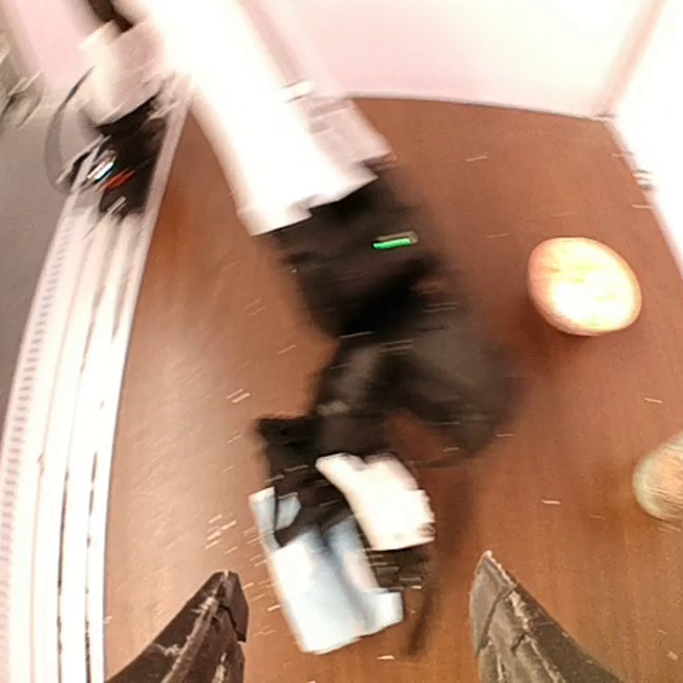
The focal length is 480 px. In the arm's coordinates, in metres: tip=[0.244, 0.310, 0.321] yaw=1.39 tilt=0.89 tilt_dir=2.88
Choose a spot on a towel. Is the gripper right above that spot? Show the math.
Towel: at (318, 567)
Going straight down, the gripper lands at: (323, 576)
Gap right in the image ≈ -0.004 m
Gap up in the image ≈ 0.007 m
Image right, in the arm's axes = (cos(yaw), sin(yaw)) = (cos(1.39), sin(1.39)) = (0.180, 0.984)
Image up, in the arm's axes = (-sin(yaw), cos(yaw)) = (-0.984, 0.180)
Move = gap right × image right + gap up × image up = -0.004 × (0.180, 0.984) + 0.007 × (-0.984, 0.180) = (-0.008, -0.003) m
Goal = tip + move = (0.244, 0.310) + (-0.008, -0.003) = (0.236, 0.307) m
Length of the move = √((-0.008)² + (-0.003)²) = 0.009 m
Lined up (within 0.02 m)? 0.009 < 0.02, so yes
